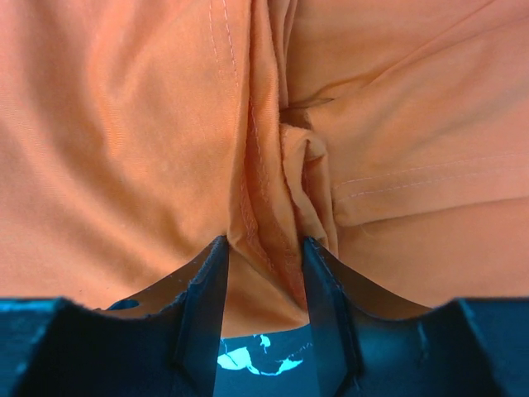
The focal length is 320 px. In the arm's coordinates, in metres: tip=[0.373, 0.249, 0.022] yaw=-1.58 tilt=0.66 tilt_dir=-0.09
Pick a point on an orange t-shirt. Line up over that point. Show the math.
Orange t-shirt: at (360, 126)
Spot straight below the gripper: (263, 244)
Error right in the image ≈ 0.036 m
Error up in the image ≈ 0.052 m
Image right, in the arm's axes = (cos(yaw), sin(yaw)) = (cos(-1.58), sin(-1.58)) = (-0.009, -1.000)
Image up, in the arm's axes = (-sin(yaw), cos(yaw)) = (1.000, -0.009)
Move = error right × image right + error up × image up = 0.036 × (-0.009, -1.000) + 0.052 × (1.000, -0.009) = (0.052, -0.036) m
New position = tip + move = (0.373, 0.249) + (0.052, -0.036) = (0.425, 0.213) m
Length of the move = √(0.052² + (-0.036)²) = 0.063 m
Lined up to begin with (within 0.02 m)? 0.063 ≥ 0.02, so no
